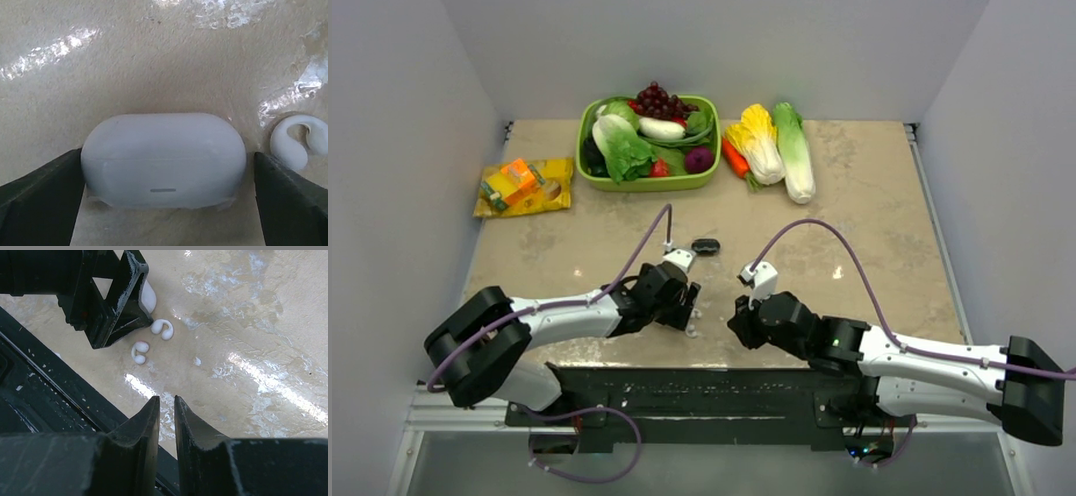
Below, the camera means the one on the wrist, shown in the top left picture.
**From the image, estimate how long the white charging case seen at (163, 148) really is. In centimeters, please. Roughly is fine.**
6 cm

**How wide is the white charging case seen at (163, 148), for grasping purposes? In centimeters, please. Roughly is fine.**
4 cm

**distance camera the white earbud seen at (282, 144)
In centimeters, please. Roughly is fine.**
14 cm

